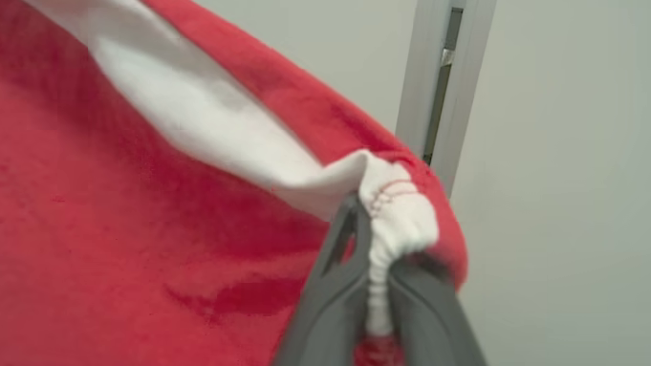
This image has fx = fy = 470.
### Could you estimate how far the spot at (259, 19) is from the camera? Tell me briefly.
60.9 cm, roughly.

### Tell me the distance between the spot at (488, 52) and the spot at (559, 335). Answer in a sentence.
It's about 33.7 cm.

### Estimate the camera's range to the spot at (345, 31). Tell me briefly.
Close to 56.2 cm.

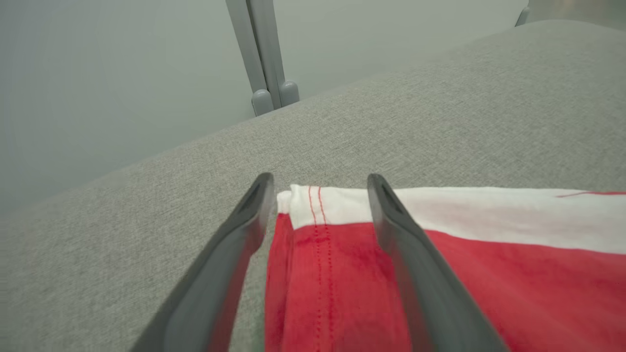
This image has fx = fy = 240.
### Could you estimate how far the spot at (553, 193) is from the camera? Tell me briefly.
13.1 cm, roughly.

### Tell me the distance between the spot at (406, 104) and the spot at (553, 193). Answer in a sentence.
It's about 12.4 cm.

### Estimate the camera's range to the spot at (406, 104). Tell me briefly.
Close to 21.7 cm.

